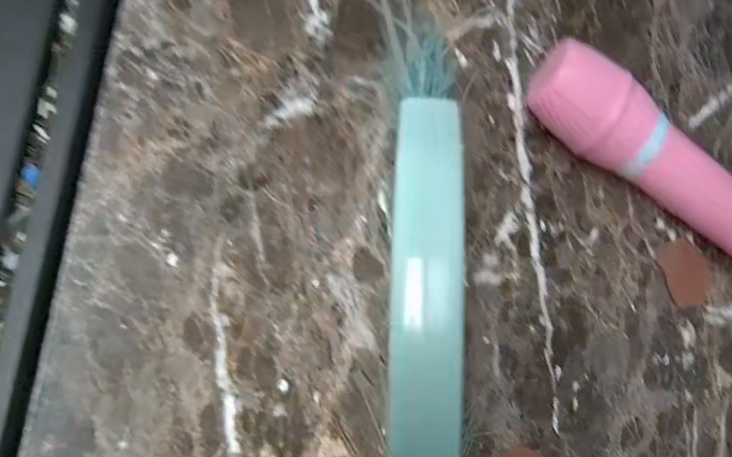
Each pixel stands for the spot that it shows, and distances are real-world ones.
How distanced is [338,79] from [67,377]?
0.180m

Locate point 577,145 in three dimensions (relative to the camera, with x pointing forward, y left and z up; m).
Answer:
(0.319, -0.114, 0.040)

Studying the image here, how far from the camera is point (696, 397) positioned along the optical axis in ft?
1.085

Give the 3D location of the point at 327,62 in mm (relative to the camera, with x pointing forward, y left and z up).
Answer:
(316, 18, 75)

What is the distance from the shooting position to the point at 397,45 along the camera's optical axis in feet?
1.081

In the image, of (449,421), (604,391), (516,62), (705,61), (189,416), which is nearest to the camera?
(449,421)

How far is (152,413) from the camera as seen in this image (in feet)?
0.841

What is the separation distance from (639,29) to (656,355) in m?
0.188

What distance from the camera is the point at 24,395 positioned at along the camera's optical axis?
250 mm

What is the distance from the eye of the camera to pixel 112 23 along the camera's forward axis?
0.294 meters

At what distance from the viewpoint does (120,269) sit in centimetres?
26.8

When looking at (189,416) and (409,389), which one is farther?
(189,416)

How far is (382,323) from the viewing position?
0.293 meters

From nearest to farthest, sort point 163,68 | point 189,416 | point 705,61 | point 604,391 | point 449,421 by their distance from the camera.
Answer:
point 449,421 < point 189,416 < point 163,68 < point 604,391 < point 705,61

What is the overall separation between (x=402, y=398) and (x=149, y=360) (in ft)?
0.711

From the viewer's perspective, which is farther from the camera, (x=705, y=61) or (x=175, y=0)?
(x=705, y=61)

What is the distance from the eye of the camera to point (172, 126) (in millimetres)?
289

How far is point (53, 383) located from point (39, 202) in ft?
0.234

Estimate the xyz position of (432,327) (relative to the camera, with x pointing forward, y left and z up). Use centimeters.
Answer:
(7.2, -0.8, -1.2)

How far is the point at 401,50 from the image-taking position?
32.9 centimetres

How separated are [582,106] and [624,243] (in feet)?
0.278

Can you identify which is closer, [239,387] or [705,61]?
[239,387]

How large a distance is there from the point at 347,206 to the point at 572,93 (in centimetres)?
12.5
